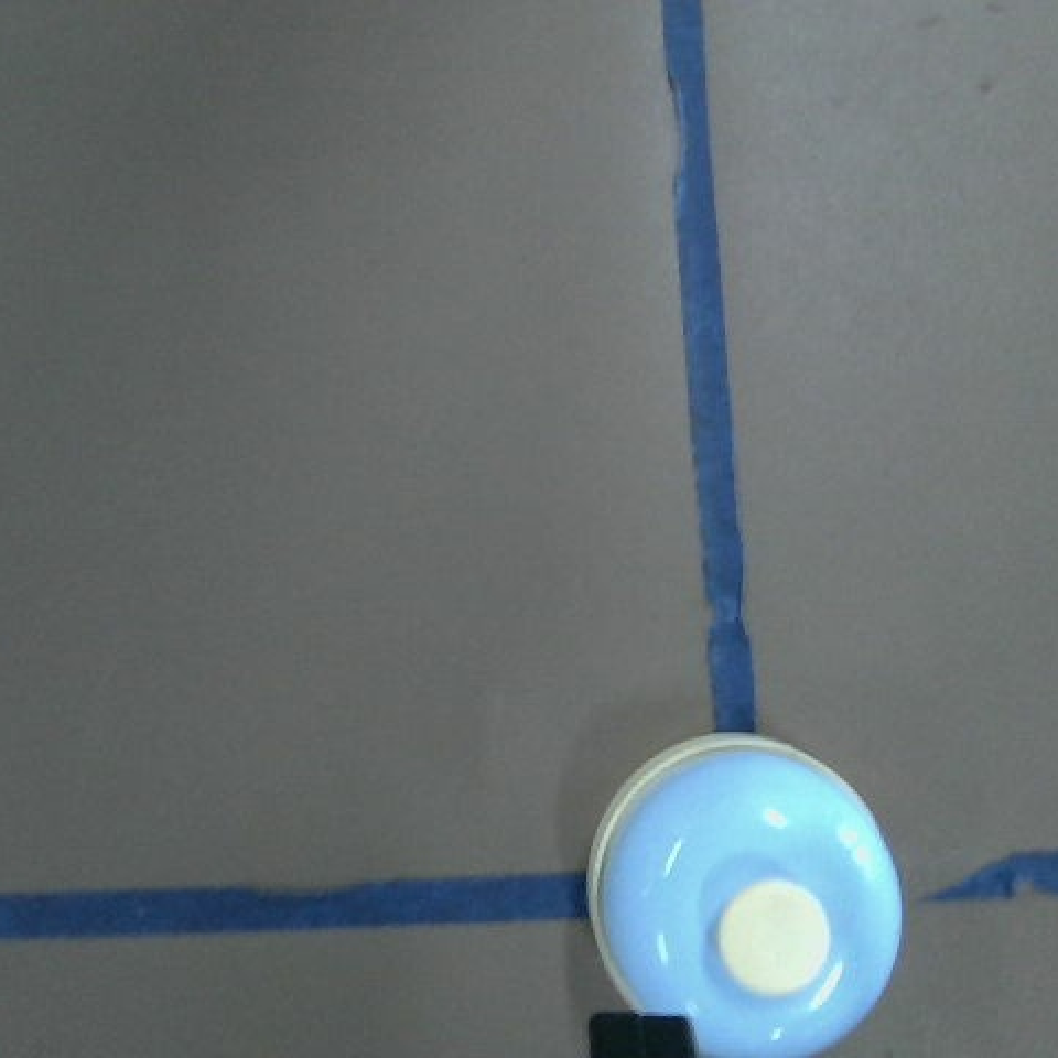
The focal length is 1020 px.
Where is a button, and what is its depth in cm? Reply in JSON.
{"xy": [770, 933], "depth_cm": 18.5}
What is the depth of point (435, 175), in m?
0.251
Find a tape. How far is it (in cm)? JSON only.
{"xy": [706, 439], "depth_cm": 24.1}
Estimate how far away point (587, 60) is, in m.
0.254
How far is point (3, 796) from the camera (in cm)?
23.0
